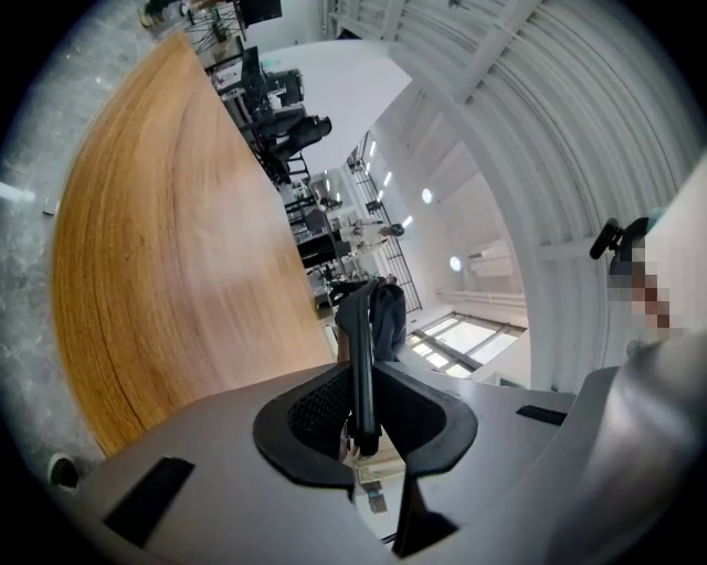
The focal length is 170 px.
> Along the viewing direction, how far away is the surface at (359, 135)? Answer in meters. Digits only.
3.671
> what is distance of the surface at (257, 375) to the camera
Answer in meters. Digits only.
0.223
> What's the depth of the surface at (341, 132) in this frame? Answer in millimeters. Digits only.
3322
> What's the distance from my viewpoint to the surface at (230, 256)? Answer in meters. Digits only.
0.265
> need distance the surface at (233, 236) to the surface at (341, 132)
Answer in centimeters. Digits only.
467.8
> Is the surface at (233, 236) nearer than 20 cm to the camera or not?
No
